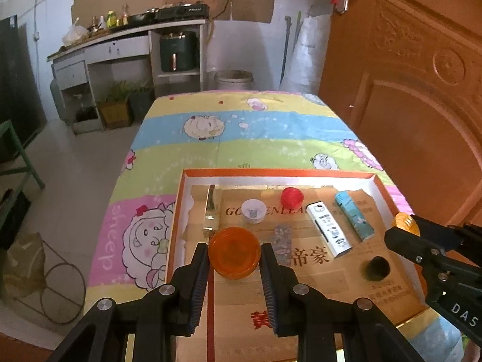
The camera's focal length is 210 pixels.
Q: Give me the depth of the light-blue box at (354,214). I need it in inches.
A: approximately 10 inches
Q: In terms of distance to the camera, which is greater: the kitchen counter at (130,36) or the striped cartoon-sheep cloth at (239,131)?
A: the kitchen counter
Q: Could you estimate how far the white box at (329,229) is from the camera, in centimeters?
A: approximately 24 centimeters
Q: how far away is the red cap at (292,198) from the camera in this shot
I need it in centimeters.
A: approximately 27 centimeters
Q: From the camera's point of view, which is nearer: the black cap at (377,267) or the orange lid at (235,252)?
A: the orange lid
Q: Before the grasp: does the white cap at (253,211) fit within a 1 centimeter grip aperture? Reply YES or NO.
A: NO
